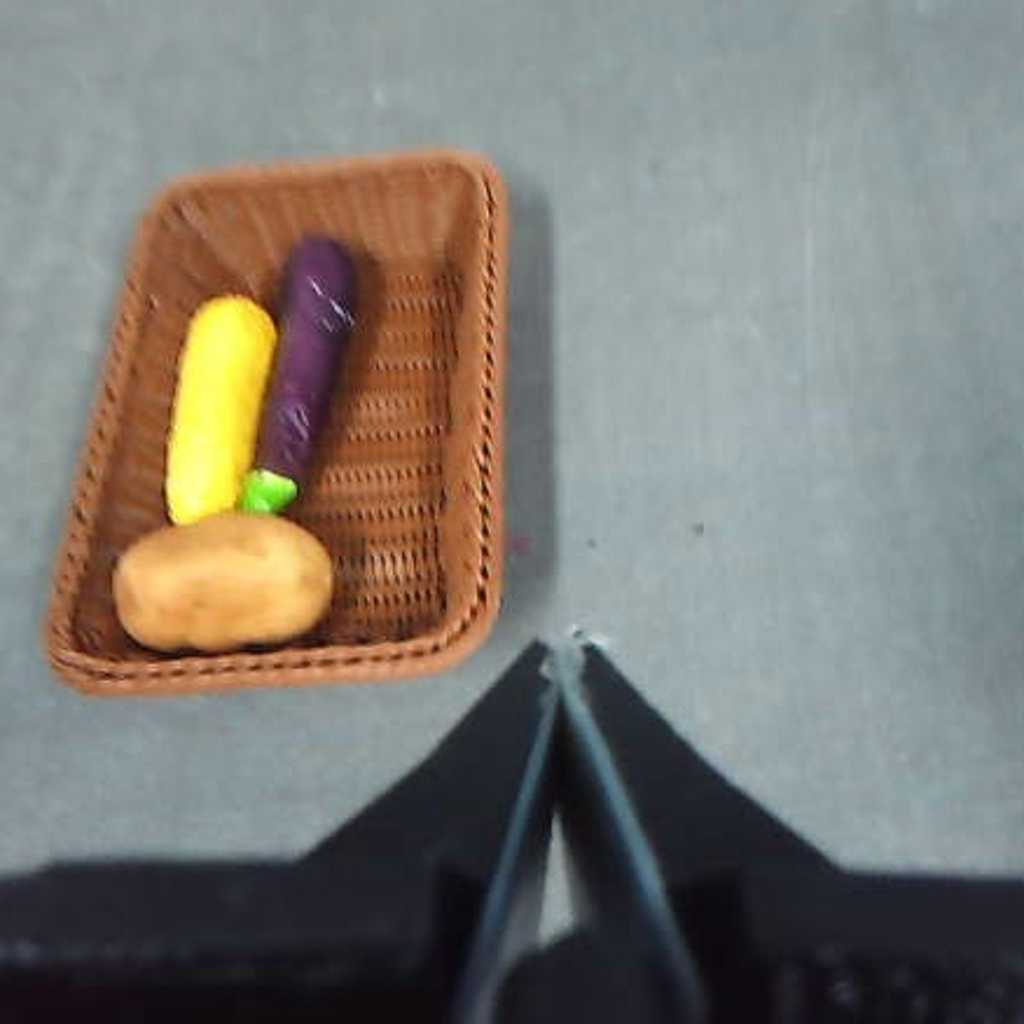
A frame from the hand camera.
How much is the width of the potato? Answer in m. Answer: 0.056 metres
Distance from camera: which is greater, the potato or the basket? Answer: the basket
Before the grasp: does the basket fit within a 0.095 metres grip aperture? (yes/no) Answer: no
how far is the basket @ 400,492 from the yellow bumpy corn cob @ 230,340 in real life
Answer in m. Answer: 0.112 metres
